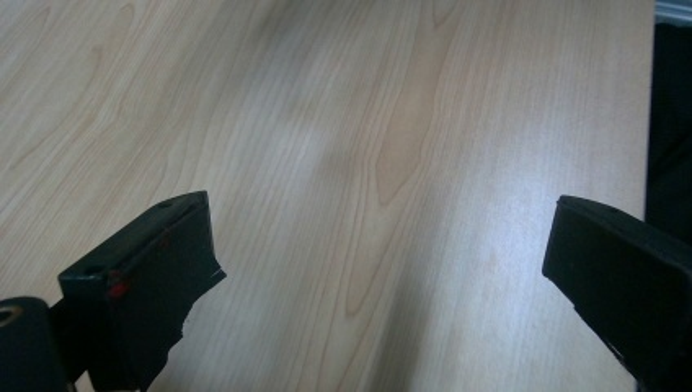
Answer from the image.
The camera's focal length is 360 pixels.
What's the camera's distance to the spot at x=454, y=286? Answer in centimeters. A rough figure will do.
17 cm
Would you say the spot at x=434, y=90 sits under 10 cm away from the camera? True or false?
false
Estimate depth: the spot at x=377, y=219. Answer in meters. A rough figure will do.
0.18 m
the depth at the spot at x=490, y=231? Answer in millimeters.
178 mm
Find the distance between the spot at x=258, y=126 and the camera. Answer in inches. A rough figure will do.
8 in
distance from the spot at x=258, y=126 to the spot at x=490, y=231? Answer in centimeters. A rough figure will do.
14 cm
